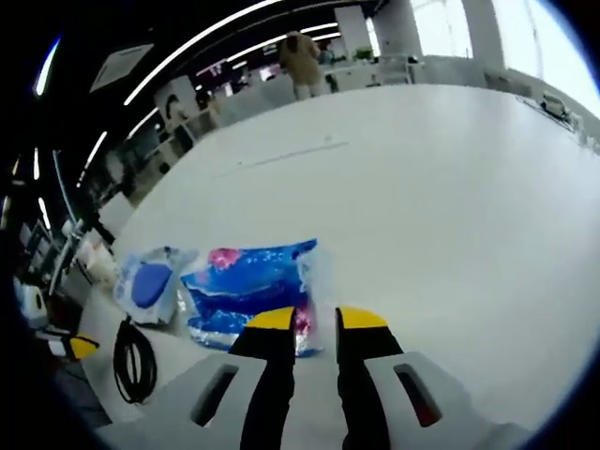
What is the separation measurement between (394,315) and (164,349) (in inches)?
9.22

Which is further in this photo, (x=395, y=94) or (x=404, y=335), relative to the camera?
(x=395, y=94)

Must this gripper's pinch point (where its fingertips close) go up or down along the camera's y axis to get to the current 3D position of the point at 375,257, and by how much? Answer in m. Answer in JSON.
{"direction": "up", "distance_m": 0.024}

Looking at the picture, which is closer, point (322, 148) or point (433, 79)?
point (322, 148)

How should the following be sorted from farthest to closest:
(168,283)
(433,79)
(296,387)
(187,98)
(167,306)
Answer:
(187,98), (433,79), (168,283), (167,306), (296,387)

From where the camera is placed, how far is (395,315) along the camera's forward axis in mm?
122

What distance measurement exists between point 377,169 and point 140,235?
52.8 cm

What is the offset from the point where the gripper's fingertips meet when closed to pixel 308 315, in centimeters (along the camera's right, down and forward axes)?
(-1.1, 1.6, 1.0)

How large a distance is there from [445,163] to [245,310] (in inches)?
11.72

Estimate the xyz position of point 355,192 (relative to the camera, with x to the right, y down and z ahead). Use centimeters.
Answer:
(5.6, -3.3, 23.0)

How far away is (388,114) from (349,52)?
345.9cm

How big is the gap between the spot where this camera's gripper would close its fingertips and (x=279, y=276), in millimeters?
37

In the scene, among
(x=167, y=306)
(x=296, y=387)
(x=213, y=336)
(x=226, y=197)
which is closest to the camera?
(x=296, y=387)

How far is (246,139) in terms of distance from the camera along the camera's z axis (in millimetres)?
565

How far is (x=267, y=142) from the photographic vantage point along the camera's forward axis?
18.12 inches

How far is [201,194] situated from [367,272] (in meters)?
0.36

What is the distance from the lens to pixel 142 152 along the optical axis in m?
3.08

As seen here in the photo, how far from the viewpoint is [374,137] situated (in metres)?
0.32

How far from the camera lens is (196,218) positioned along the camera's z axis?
30.5 cm

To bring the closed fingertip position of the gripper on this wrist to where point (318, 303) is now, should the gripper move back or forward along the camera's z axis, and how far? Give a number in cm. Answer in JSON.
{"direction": "forward", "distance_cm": 2.1}

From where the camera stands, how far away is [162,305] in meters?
0.17

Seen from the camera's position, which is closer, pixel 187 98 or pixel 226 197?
pixel 226 197

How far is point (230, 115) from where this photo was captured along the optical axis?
3.073 ft

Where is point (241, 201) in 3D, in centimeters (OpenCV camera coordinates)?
(-10.3, -3.0, 29.5)

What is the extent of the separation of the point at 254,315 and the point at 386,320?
0.10 m

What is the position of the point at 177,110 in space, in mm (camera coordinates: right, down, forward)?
(-2245, -1897, 2485)

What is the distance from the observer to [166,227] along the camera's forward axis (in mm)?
327
